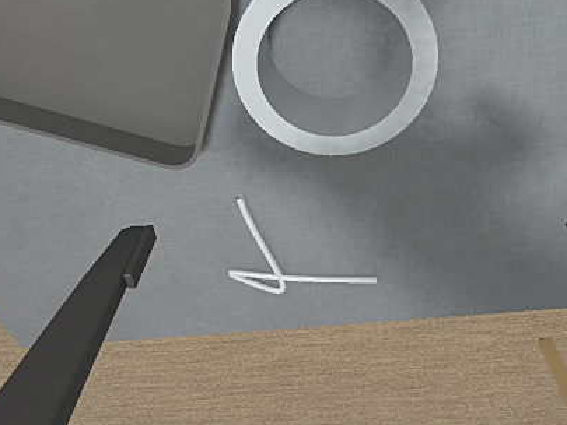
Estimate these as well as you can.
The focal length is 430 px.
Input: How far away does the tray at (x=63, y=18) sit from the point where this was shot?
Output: Close to 0.243 metres.
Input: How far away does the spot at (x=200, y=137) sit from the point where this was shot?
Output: Close to 0.261 metres.
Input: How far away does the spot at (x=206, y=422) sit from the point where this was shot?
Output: Close to 2.538 metres.
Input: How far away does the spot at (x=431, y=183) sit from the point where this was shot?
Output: Close to 0.301 metres.
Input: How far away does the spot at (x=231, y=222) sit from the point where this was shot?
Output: Close to 0.339 metres.
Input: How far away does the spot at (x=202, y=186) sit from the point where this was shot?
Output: Close to 0.318 metres.
